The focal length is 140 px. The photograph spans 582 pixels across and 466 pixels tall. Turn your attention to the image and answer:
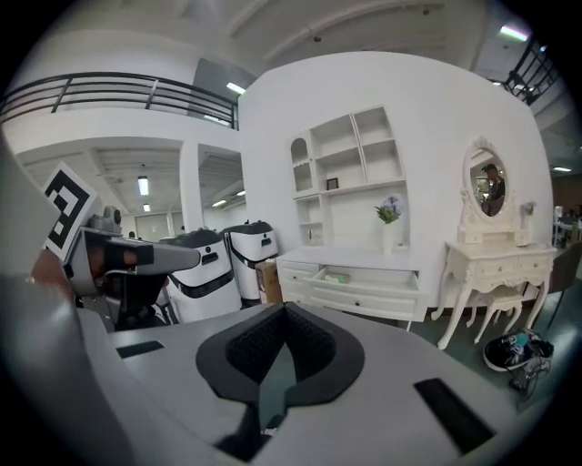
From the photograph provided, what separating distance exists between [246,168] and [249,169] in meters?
0.078

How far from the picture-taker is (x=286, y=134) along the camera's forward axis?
1.508 metres

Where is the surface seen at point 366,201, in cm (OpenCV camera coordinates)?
(72.5, -30.2, 119.4)

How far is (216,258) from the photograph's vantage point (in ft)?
3.533

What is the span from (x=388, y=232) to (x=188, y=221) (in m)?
2.065

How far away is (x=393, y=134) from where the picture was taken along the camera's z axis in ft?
2.484

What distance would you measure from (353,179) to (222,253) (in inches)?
55.80

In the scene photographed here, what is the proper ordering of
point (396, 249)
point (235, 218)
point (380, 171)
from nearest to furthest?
1. point (396, 249)
2. point (380, 171)
3. point (235, 218)

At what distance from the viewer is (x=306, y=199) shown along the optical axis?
1.429m

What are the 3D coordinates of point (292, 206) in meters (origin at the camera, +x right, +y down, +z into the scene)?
(0.030, -0.334, 1.668)

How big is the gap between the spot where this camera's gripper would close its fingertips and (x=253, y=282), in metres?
1.393

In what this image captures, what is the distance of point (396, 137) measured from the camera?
2.463 feet

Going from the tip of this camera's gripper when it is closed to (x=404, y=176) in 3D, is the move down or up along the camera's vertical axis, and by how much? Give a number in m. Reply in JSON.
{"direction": "up", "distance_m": 0.468}

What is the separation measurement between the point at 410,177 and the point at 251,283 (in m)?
1.690

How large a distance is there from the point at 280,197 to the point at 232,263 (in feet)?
3.278

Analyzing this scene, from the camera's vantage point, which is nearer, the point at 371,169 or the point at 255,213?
the point at 371,169

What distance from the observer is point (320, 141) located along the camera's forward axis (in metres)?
1.307

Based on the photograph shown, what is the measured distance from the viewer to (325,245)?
125.7cm

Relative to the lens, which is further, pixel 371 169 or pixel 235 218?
pixel 235 218

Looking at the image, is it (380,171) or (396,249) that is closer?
(396,249)

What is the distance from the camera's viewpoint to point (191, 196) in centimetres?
152.7

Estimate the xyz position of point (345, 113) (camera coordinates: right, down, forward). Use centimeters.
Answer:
(55.9, -121.7, 107.5)

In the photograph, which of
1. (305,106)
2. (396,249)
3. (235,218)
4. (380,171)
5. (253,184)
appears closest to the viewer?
(396,249)

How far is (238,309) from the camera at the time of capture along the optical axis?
121.5cm

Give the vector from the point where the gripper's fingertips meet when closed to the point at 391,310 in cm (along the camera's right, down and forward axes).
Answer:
(44.4, 28.1, 35.8)

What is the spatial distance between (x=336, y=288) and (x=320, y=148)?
133.1 centimetres

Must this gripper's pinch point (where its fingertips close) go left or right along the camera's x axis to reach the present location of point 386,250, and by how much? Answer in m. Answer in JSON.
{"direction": "right", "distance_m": 0.658}
